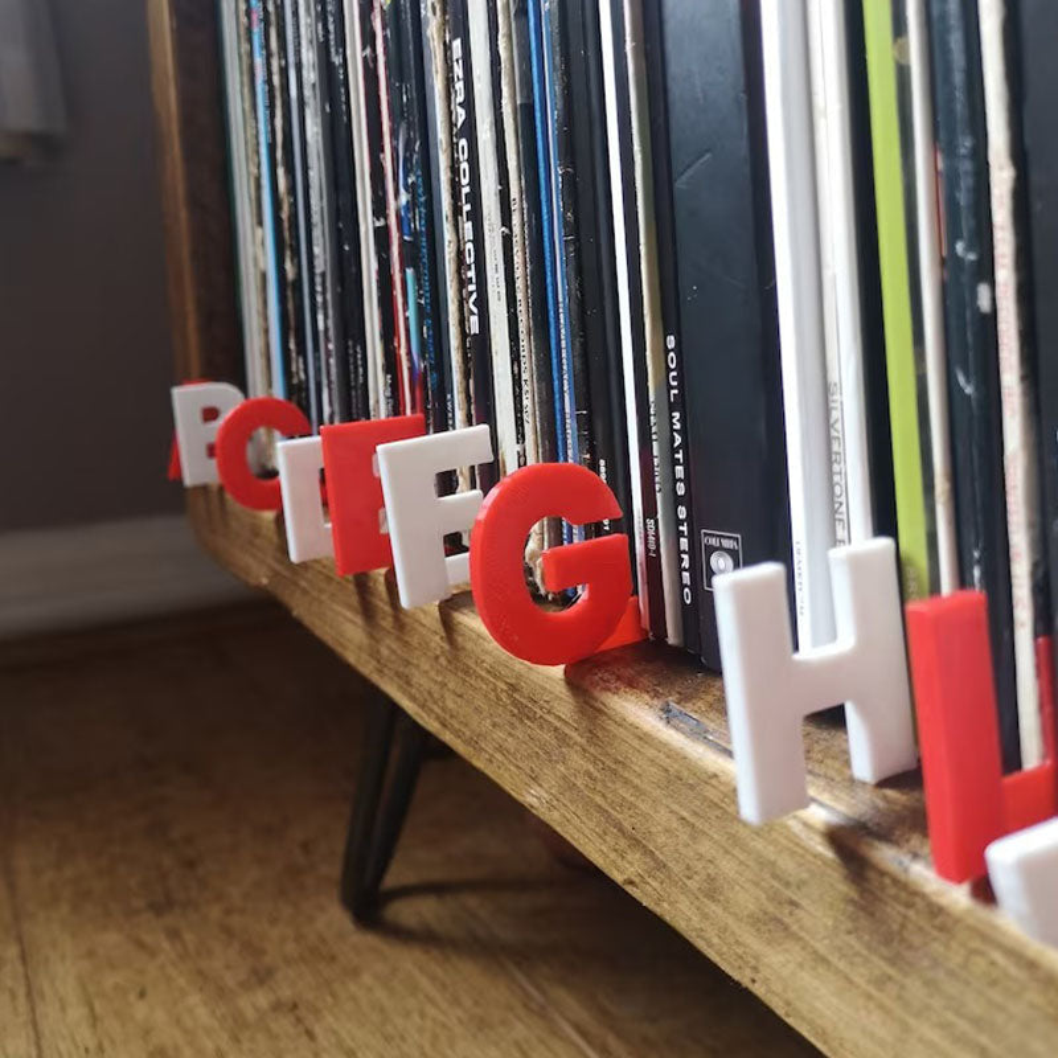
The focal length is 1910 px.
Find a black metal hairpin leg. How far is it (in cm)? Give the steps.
Pixel: (380, 803)
Edges: (356, 919), (398, 708)
Span in the image = √((398 − 356)² + (919 − 708)²) = 215 px
True span ≈ 9.6 cm
Depth = focal length × true span / span in the image = 1910 × 9.6 / 215 = 85.3 cm
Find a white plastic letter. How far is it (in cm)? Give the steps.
Pixel: (813, 676)
Edges: (771, 819), (848, 546)
Span in the image = √((848 − 771)² + (819 − 546)²) = 284 px
True span ≈ 6.8 cm
Depth = focal length × true span / span in the image = 1910 × 6.8 / 284 = 45.7 cm
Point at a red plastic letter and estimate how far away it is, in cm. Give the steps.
Pixel: (558, 564)
Edges: (542, 463), (556, 664)
Span in the image = √((556 − 542)² + (664 − 463)²) = 201 px
True span ≈ 5.8 cm
Depth = focal length × true span / span in the image = 1910 × 5.8 / 201 = 55.1 cm
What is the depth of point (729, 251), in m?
0.51
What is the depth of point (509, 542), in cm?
54.7
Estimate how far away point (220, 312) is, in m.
0.95
